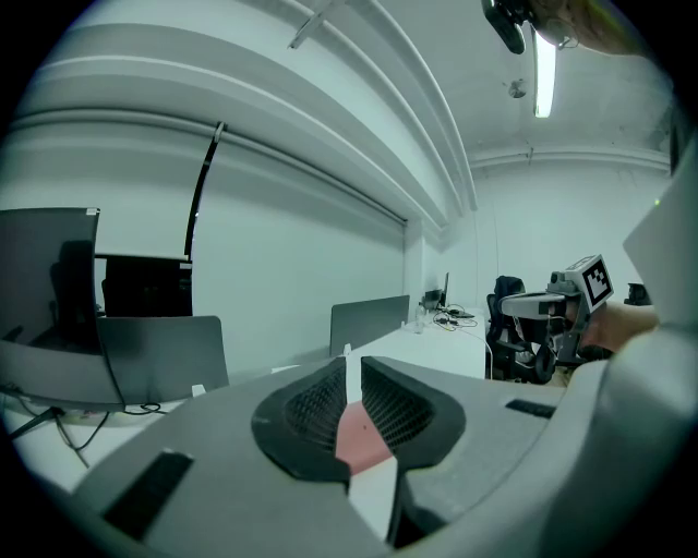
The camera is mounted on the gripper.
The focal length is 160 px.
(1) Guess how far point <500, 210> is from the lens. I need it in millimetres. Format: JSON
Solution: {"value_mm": 1816}
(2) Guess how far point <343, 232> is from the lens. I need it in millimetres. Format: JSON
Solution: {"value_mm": 1102}
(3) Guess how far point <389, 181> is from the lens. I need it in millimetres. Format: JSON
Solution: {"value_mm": 1156}
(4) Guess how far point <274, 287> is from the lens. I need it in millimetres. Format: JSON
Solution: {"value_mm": 764}
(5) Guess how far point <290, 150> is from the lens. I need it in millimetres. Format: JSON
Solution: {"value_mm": 734}
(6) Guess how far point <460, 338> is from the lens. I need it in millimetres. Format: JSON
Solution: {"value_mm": 942}
